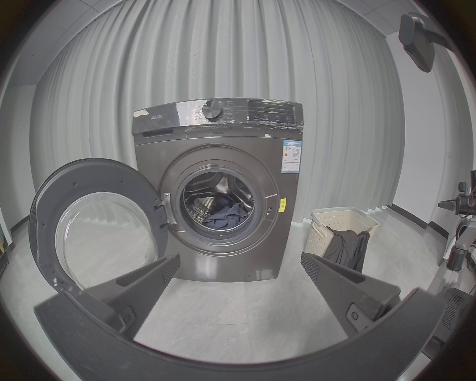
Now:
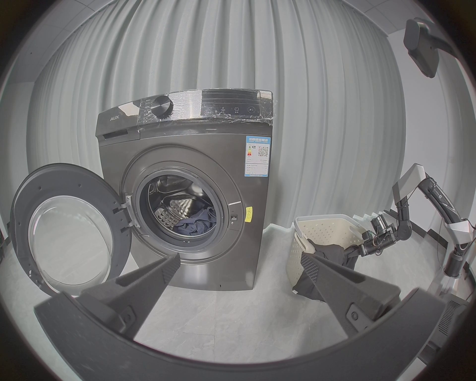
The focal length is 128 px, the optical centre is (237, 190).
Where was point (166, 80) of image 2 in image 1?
[185, 85]
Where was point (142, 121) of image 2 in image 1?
[191, 122]
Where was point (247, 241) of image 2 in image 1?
[279, 230]
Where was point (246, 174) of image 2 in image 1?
[282, 171]
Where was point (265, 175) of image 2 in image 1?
[297, 171]
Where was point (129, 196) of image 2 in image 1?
[167, 194]
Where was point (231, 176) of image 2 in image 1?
[270, 172]
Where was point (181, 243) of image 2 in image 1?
[216, 237]
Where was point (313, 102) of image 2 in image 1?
[321, 106]
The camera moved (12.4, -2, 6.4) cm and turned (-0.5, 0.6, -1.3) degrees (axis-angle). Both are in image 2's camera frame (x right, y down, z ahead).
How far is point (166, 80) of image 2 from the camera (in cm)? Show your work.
In image 1: (185, 85)
Lens distortion: too large to triangulate
Depth by eye ≈ 66.3 cm
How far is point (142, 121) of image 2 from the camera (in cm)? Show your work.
In image 1: (191, 122)
Lens distortion: too large to triangulate
Depth by eye ≈ 28.3 cm
